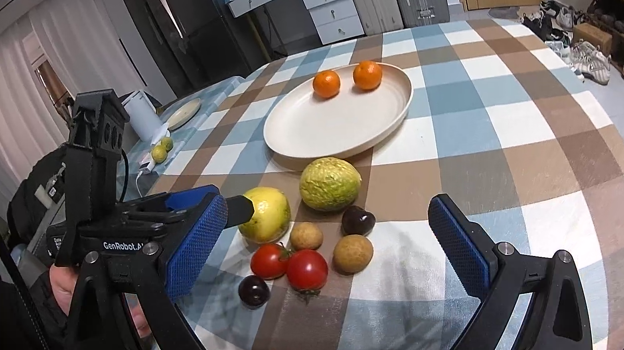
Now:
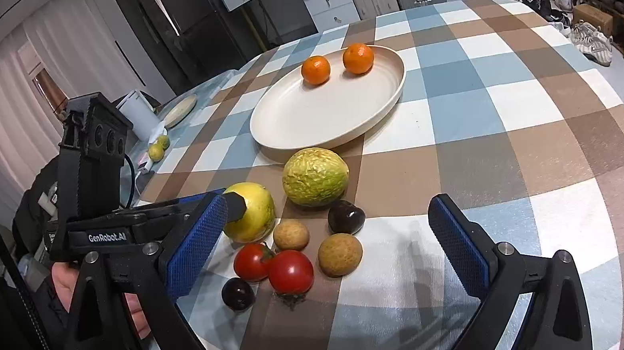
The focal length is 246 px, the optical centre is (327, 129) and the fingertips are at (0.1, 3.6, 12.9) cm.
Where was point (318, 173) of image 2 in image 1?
[335, 180]
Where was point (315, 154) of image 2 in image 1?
[332, 163]
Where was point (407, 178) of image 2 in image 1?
[413, 188]
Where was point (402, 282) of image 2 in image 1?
[408, 279]
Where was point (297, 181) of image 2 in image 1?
[315, 187]
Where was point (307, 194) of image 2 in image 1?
[324, 199]
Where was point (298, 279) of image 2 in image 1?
[314, 276]
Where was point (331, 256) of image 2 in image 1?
[346, 254]
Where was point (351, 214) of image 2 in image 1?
[364, 218]
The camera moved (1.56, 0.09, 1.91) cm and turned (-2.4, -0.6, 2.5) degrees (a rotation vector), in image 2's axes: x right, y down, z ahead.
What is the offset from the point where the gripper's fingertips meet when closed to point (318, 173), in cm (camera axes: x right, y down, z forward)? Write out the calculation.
Same point in image 1: (335, 180)
Lens distortion: small
Corrected for the turn = (335, 180) rotated by (2.4, 0.6, -2.5) degrees = (339, 169)
Parallax in x = 339 - 318 = 21 px
Pixels from centre = 339 - 327 = 12 px
Depth = (focal length × move right - pixels from centre × move ahead) / parallax = (246 × 1.56 - 12 × 1.91) / 21 = (383.76 - 22.92) / 21 = 360.84 / 21 = 17.2 cm
Right of the camera = (x - centre x) × depth / focal length = (318 - 327) × 17.2 / 246 = -0.6 cm
Down from the camera = (y - centre y) × depth / focal length = (173 - 129) × 17.2 / 246 = 3.1 cm
From the fingertips = (right, down, depth) - fingertips = (-0.6, 3.1, 17.2) - (0.1, 3.6, 12.9) = (-0.7, -0.5, 4.3) cm
Is that point where the fingertips would close? no
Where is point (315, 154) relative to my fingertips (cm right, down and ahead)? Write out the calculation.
Same point in image 1: (332, 163)
Lens distortion: small
Corrected for the turn = (332, 163) rotated by (2.4, 0.6, -2.5) degrees = (336, 152)
Parallax in x = 336 - 315 = 21 px
Pixels from centre = 336 - 327 = 9 px
Depth = (focal length × move right - pixels from centre × move ahead) / parallax = (246 × 1.56 - 9 × 1.91) / 21 = (383.76 - 17.19) / 21 = 366.57 / 21 = 17.5 cm
Right of the camera = (x - centre x) × depth / focal length = (315 - 327) × 17.5 / 246 = -0.9 cm
Down from the camera = (y - centre y) × depth / focal length = (154 - 129) × 17.5 / 246 = 1.8 cm
From the fingertips = (right, down, depth) - fingertips = (-0.9, 1.8, 17.5) - (0.1, 3.6, 12.9) = (-1.0, -1.8, 4.6) cm
Is that point where the fingertips would close? no
